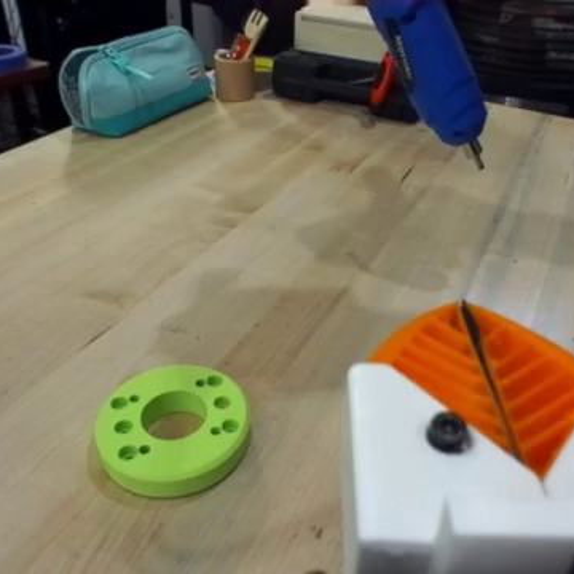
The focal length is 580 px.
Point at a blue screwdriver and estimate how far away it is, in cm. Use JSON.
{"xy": [413, 23], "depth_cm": 37.7}
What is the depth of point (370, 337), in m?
0.44
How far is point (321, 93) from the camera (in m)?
0.86
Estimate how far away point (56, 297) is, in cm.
45.5
